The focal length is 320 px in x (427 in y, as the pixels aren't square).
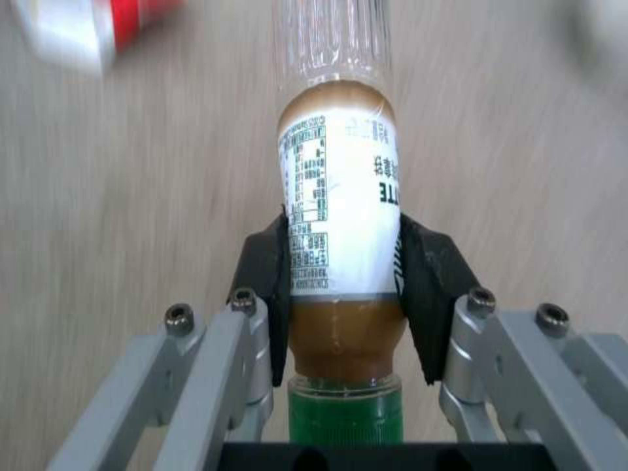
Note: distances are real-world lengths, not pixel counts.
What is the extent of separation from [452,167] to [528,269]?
0.106 m

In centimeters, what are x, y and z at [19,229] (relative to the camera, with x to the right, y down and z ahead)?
(-21.4, -0.3, 23.1)

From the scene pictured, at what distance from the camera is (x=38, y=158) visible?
257 mm

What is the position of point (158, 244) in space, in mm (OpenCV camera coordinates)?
(-120, 5, 246)

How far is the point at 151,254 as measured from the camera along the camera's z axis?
0.794 ft

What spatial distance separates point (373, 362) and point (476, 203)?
27.4cm

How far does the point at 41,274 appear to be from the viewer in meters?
0.221

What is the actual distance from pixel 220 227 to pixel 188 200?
3.4 cm

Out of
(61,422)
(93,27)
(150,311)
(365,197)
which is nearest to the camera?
(365,197)

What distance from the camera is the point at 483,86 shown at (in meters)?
0.356

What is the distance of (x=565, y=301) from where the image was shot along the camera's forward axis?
298 mm

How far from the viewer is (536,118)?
358mm

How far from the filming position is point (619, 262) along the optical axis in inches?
12.99

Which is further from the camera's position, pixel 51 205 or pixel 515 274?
pixel 515 274

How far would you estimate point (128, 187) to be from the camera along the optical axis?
26.1 centimetres

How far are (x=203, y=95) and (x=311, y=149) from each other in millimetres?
245

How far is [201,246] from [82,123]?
14.2cm

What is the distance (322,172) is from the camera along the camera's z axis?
0.115 metres

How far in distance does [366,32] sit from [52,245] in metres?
0.245

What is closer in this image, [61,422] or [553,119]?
[61,422]

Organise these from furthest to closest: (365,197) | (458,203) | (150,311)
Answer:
(458,203)
(150,311)
(365,197)

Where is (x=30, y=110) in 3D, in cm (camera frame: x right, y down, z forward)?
(-24.5, -8.0, 27.4)

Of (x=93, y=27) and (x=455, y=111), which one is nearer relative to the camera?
(x=93, y=27)
